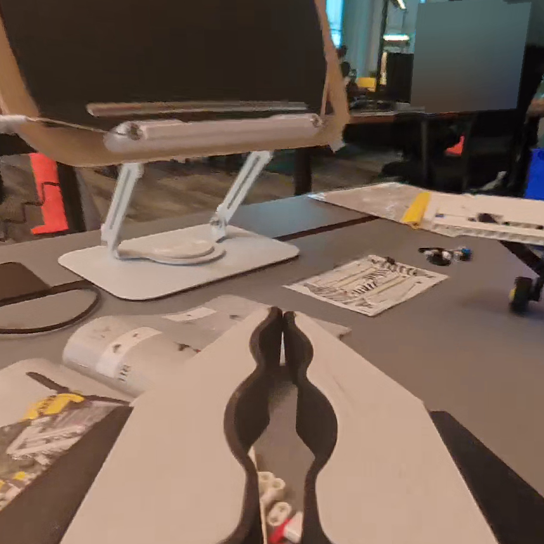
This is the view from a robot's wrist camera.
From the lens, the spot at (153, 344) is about 12.9 in away.
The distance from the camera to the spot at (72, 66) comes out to 15.6 in.
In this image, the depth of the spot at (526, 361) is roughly 14.5 in.
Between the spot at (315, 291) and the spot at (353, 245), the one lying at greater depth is the spot at (353, 245).
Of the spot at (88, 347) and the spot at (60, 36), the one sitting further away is the spot at (60, 36).
